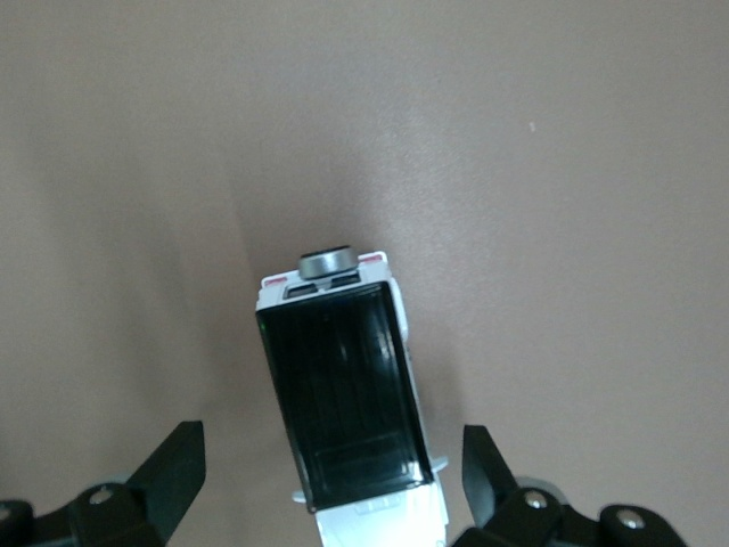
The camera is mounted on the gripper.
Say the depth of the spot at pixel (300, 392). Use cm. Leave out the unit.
14.2

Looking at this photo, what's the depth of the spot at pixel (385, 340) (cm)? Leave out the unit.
14.0

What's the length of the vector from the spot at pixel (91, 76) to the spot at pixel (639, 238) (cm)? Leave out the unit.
24.1

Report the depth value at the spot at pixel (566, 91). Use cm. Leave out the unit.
18.7

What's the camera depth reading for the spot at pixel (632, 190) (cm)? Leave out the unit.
19.4

